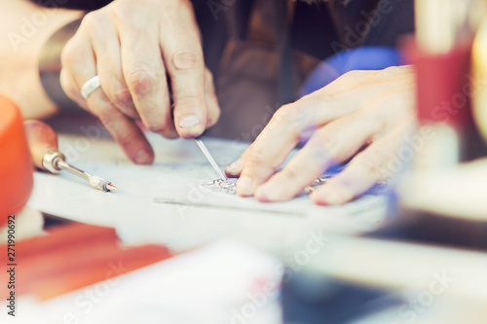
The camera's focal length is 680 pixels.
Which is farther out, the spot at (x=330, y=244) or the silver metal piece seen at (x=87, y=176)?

the silver metal piece seen at (x=87, y=176)

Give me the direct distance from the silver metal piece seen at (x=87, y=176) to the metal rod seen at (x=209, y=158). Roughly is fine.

10 centimetres

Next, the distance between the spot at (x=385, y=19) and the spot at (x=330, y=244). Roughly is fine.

24 centimetres

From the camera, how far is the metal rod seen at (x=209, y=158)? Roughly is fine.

54 centimetres

